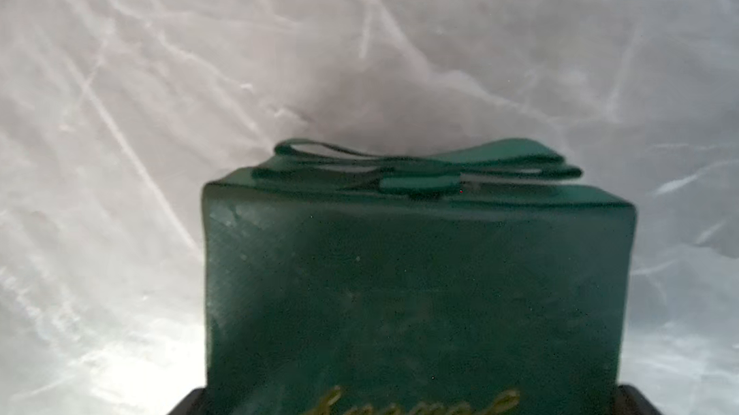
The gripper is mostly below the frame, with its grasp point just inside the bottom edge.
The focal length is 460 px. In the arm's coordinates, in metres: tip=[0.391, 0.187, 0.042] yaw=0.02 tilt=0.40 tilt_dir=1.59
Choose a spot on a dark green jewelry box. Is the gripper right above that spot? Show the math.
Dark green jewelry box: pixel (415, 299)
Spot straight below the gripper: (416, 412)
Error right in the picture ≈ 0.000 m
Error up in the picture ≈ 0.025 m
Picture right, in the arm's axes = (cos(yaw), sin(yaw)) = (cos(0.02), sin(0.02)) = (1.000, 0.020)
Picture up, in the arm's axes = (-sin(yaw), cos(yaw)) = (-0.020, 1.000)
Move = error right * picture right + error up * picture up = 0.000 * (1.000, 0.020) + 0.025 * (-0.020, 1.000) = (-0.001, 0.025) m
New position = tip + move = (0.391, 0.187) + (-0.001, 0.025) = (0.390, 0.212) m
Length of the move = sqrt((-0.001)^2 + 0.025^2) = 0.025 m
Lined up (within 0.02 m)? 0.025 >= 0.02, so no
